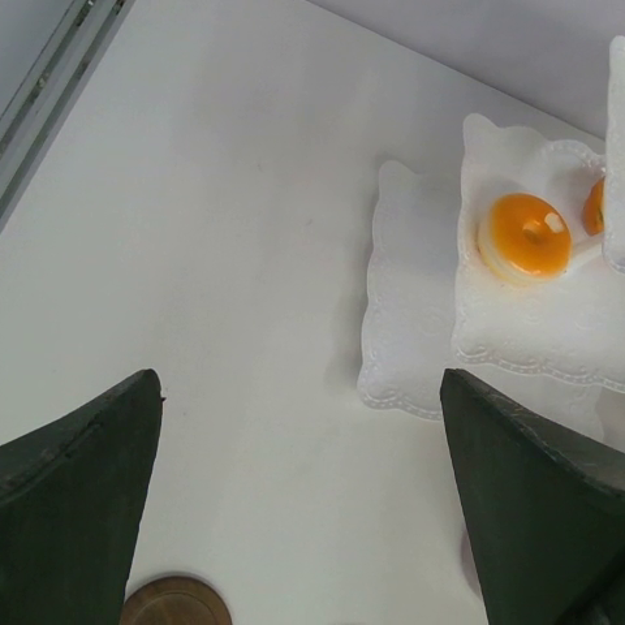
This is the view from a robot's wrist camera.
Q: If the gripper's shell got scuffed by the donut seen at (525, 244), which side, left or right in the camera's view, would the scuff most likely be on?
A: Right
Q: Suppose you stand behind the camera facing the same way. Which shoulder, right or left, is the orange pastry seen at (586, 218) farther from?
A: Left
